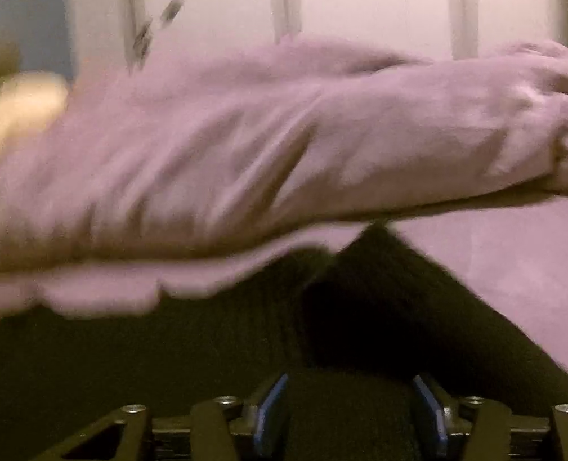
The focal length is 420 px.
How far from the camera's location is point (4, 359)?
246 mm

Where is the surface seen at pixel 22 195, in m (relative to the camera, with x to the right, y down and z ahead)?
(-0.285, -0.046, 0.390)

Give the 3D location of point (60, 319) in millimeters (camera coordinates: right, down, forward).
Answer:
(-174, 62, 284)

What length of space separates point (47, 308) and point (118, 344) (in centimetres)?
11.5

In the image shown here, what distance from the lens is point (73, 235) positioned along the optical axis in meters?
0.380

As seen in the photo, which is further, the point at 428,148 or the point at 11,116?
the point at 11,116

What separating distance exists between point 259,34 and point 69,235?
69.67 inches

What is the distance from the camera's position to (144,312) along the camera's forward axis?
27.2cm

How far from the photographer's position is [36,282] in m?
0.400

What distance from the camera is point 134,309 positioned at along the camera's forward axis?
277 millimetres

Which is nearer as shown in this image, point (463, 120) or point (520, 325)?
point (520, 325)

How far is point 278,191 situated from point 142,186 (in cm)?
13.0

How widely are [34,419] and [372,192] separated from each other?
31.7 centimetres

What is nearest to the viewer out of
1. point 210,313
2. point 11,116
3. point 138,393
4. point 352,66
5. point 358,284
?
point 358,284

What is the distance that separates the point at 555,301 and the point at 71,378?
0.308 metres

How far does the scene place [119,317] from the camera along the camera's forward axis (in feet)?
0.892

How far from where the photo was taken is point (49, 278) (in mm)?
403

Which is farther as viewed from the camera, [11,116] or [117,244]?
[11,116]

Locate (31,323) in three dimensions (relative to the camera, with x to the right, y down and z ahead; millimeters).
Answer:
(-206, 66, 286)

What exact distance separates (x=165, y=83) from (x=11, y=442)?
63.2cm

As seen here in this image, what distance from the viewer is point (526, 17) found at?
152.8cm

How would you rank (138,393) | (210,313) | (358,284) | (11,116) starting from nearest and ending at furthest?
1. (358,284)
2. (138,393)
3. (210,313)
4. (11,116)

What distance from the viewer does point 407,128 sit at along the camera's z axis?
0.357m
